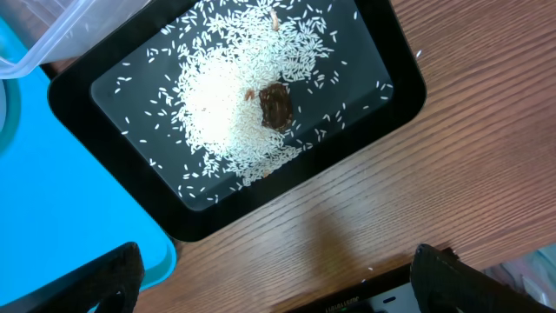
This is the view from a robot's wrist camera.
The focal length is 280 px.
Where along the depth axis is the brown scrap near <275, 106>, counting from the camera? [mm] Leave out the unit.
250
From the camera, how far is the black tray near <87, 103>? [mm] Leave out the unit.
257
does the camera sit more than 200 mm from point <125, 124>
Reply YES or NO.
YES
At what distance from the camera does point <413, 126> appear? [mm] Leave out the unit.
288
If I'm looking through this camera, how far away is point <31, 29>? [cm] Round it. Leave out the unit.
24
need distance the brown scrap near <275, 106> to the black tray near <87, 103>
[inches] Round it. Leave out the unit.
7
